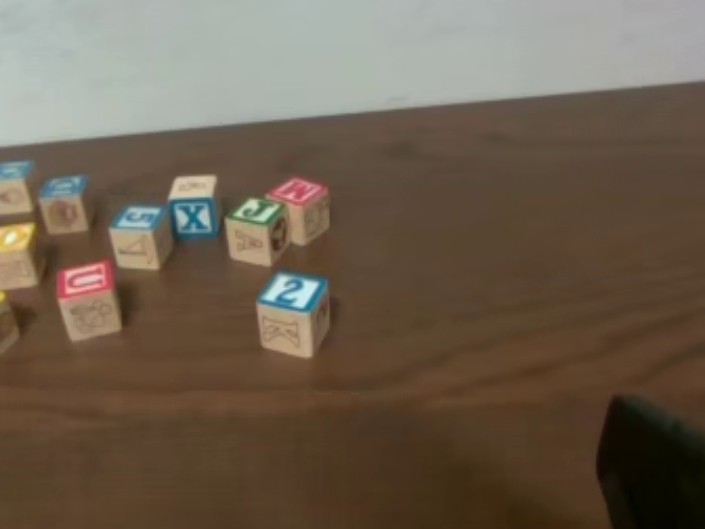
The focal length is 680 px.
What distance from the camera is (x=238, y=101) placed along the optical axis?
59.1 cm

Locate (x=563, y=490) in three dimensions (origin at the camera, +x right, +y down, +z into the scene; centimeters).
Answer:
(8.2, 8.9, 29.4)

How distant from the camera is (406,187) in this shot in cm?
49.9

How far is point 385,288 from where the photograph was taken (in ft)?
1.318

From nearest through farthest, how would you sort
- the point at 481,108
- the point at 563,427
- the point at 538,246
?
the point at 563,427, the point at 538,246, the point at 481,108

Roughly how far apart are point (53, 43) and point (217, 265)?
0.279 meters

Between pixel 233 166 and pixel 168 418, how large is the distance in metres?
0.261

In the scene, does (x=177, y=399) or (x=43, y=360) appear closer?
(x=177, y=399)

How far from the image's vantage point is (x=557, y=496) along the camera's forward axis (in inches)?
11.45

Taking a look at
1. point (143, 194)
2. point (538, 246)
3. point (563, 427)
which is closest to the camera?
point (563, 427)

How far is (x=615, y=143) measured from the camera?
0.542m

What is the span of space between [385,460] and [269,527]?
5.8cm

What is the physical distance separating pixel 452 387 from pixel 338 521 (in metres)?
0.091

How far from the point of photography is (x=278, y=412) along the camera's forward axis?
326 millimetres

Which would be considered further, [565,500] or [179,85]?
[179,85]

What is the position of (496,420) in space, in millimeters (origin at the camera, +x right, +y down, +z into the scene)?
(62, 69, 323)

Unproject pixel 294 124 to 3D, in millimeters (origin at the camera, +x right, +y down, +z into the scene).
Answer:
(-52, -124, 599)

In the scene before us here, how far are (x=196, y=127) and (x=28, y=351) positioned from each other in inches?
11.79

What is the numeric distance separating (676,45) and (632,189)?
7.94 inches

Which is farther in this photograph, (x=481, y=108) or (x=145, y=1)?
(x=481, y=108)

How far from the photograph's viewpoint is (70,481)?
0.952 feet

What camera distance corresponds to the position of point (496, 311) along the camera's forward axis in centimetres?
38.5

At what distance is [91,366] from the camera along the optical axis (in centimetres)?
35.0
